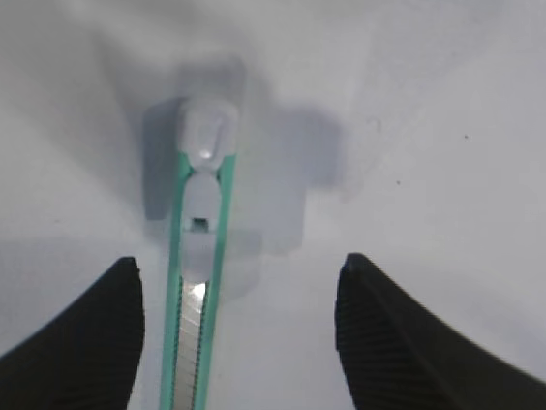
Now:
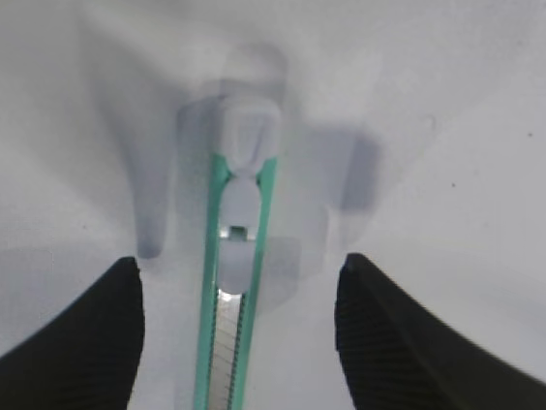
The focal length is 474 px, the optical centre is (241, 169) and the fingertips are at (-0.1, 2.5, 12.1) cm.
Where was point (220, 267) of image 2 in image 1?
[184, 257]
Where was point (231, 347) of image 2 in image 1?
[196, 335]
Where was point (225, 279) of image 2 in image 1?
[188, 269]
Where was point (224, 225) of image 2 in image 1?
[187, 218]
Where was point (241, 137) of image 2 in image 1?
[201, 135]
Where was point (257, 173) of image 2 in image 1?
[216, 168]
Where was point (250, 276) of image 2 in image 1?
[212, 266]
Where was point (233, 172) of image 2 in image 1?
[195, 167]
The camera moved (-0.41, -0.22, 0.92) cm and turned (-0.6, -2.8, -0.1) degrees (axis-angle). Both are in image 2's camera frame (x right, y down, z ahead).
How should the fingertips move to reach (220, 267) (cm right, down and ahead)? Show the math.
Same point in image 1: (184, 257)
Lens distortion: small, but the parallax is too slight for a reliable depth
Depth ~ 11.9 cm
Right of the camera = (x - centre x) * depth / focal length = (220 - 241) * 11.9 / 474 = -0.5 cm
Down from the camera = (y - centre y) * depth / focal length = (267 - 169) * 11.9 / 474 = 2.5 cm
From the fingertips = (right, down, depth) - fingertips = (-0.5, 2.5, 11.9) - (-0.1, 2.5, 12.1) = (-0.4, 0.0, -0.2) cm
Between the fingers? yes
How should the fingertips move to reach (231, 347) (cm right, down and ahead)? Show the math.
Same point in image 1: (196, 335)
Lens distortion: small
Corrected for the turn = (196, 335) rotated by (0.6, 2.8, 0.1) degrees = (219, 329)
Shift in y = 329 - 347 = -18 px
Pixels from centre = 329 - 169 = 160 px
Depth = (focal length * move down - pixels from centre * move ahead) / shift = (474 * (-0.22) - 160 * 0.92) / (-18) = (-104.28 - 147.2) / (-18) = -251.48 / (-18) = 14.0 cm
Right of the camera = (x - centre x) * depth / focal length = (231 - 241) * 14.0 / 474 = -0.3 cm
Down from the camera = (y - centre y) * depth / focal length = (347 - 169) * 14.0 / 474 = 5.3 cm
From the fingertips = (right, down, depth) - fingertips = (-0.3, 5.3, 14.0) - (-0.1, 2.5, 12.1) = (-0.2, 2.8, 1.9) cm
Between the fingers? no
